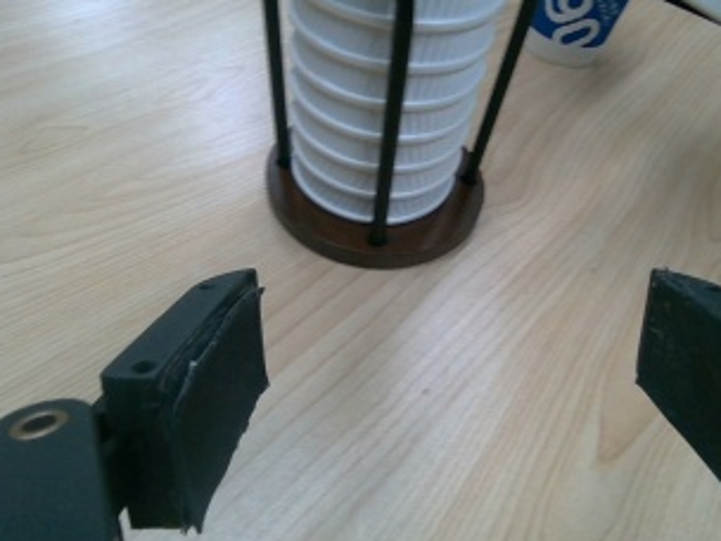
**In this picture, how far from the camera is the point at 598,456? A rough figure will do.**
18 centimetres

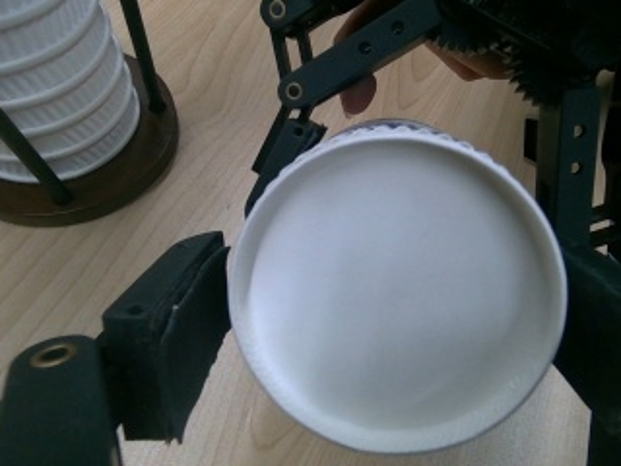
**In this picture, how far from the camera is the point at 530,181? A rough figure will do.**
23 centimetres

